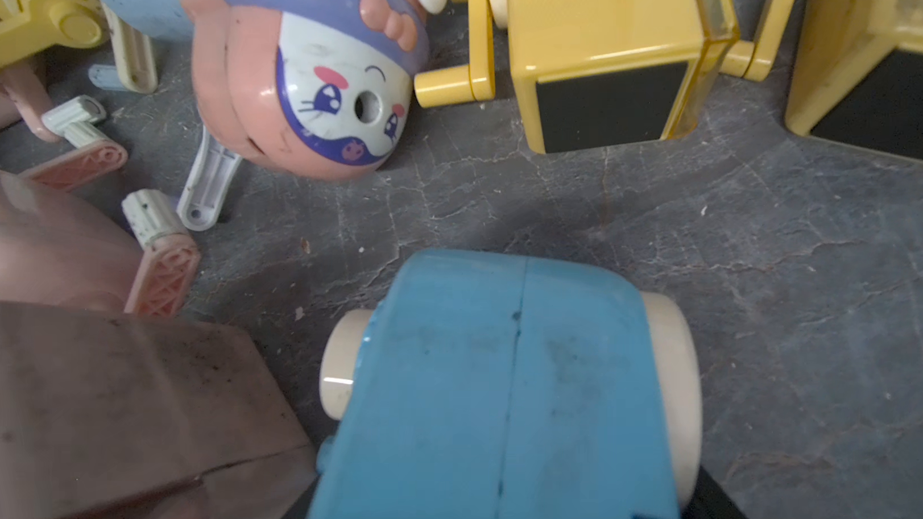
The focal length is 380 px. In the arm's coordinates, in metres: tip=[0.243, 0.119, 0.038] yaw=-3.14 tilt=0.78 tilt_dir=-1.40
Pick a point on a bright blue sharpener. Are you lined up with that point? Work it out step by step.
Bright blue sharpener: pixel (500, 420)
Where the gripper would land if lowered straight down: (520, 469)
Offset right in the picture ≈ 0.003 m
Offset up in the picture ≈ 0.014 m
Picture right, in the arm's axes = (cos(yaw), sin(yaw)) = (cos(-3.14), sin(-3.14)) = (-1.000, -0.002)
Picture up, in the arm's axes = (-sin(yaw), cos(yaw)) = (0.002, -1.000)
Move = offset right * picture right + offset up * picture up = 0.003 * (-1.000, -0.002) + 0.014 * (0.002, -1.000) = (-0.003, -0.014) m
Target = tip + move = (0.243, 0.119) + (-0.003, -0.014) = (0.240, 0.105) m
Length of the move = sqrt((-0.003)^2 + (-0.014)^2) = 0.014 m
Lined up (within 0.02 m)? 0.014 < 0.02, so yes
